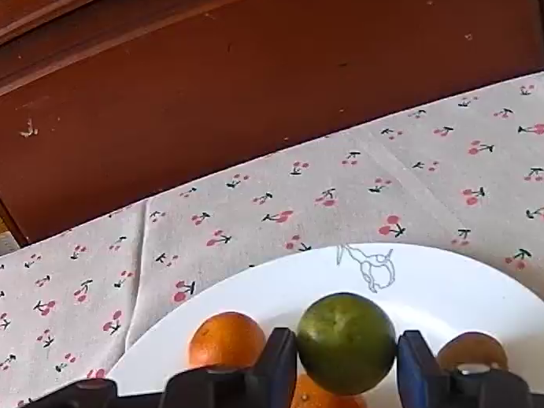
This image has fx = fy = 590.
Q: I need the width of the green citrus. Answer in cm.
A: Best guess: 2.5 cm.
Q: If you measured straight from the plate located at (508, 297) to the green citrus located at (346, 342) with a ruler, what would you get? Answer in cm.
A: I'd say 10.2 cm.
